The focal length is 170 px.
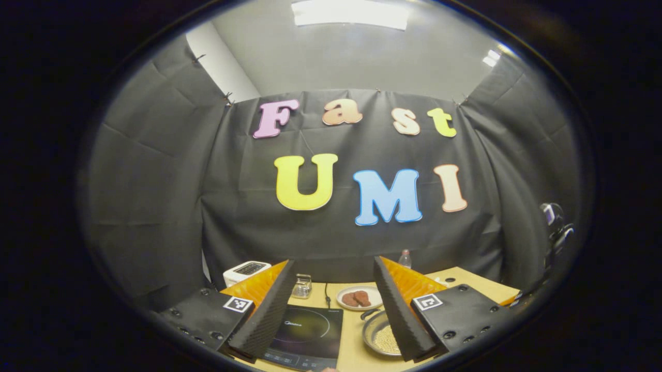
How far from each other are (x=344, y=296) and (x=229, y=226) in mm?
743

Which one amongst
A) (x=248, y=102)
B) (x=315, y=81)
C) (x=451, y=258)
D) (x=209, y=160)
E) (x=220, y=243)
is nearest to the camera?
(x=451, y=258)

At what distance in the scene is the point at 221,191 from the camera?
2.785 feet

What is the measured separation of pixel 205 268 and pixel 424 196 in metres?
1.436

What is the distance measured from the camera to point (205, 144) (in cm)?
86.0

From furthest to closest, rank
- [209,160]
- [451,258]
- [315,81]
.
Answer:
1. [315,81]
2. [209,160]
3. [451,258]

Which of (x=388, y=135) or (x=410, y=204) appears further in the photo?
(x=388, y=135)

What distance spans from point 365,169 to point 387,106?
56.2 centimetres

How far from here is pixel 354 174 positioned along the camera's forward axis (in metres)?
0.846

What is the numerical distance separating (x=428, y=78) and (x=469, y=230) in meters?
2.467

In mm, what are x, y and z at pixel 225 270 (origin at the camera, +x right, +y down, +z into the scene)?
(-662, 581, 747)

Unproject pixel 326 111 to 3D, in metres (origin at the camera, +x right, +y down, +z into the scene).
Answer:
(-0.035, -0.563, 0.955)

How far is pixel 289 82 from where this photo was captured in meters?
2.060

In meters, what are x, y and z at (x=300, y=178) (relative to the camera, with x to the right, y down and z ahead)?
(-0.165, -0.062, 0.858)

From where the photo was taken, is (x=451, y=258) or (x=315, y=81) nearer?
(x=451, y=258)

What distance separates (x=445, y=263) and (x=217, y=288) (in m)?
1.444

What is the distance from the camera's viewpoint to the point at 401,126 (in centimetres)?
90.4

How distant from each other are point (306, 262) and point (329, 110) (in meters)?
1.028

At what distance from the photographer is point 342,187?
835mm

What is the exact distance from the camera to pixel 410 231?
752mm

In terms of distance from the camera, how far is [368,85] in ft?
6.745

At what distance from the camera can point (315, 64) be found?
1.721 metres
